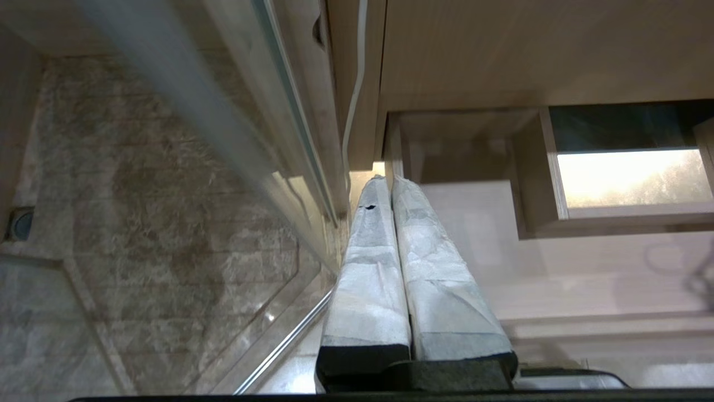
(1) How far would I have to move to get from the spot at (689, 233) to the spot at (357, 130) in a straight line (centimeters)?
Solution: approx 41.8 centimeters
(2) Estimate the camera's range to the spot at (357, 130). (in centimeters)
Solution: I'd estimate 37.2 centimeters.
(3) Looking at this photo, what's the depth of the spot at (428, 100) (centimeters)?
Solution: It's 33.2 centimeters away.
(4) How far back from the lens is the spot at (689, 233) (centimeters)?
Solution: I'd estimate 43.3 centimeters.
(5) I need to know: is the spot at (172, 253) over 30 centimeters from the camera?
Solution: Yep.
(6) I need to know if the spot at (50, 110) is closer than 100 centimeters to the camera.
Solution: Yep.
